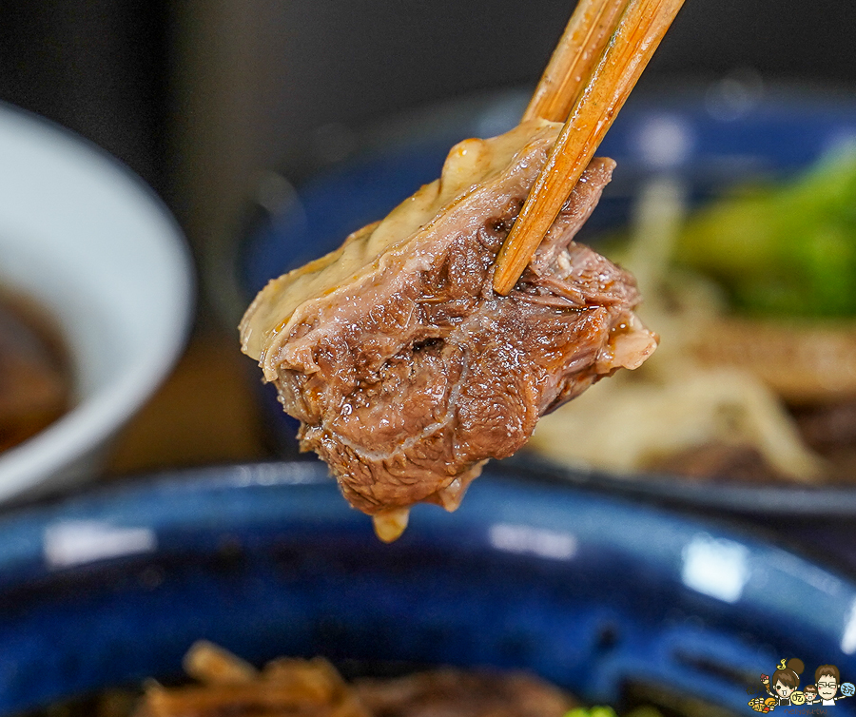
Please tell me whether the point at [17, 562] or the point at [502, 324] is farther from the camera. Answer: point at [17, 562]
what depth is the braised beef chunk at [444, 331] at
Give it in centimetres. No need to be exact. Just the number. Answer: 20
Could you check if the point at [449, 199] is closer to the camera than 40 cm? True or false? Answer: true
What's the depth of the point at [468, 429] in this frame? Give it in centimetres. No need to be exact. Just the number. Answer: 19
If you measured straight from the point at [17, 562] to the point at [502, 324] with a ruler, what would you get? Give it in centimetres. No need to be exact. Just the number. Answer: 10
If you stretched a string from the braised beef chunk at [444, 331] straight to the point at [449, 199], how long would it be? Give it in centimetres. No need to be exact. Just the number. Answer: 2
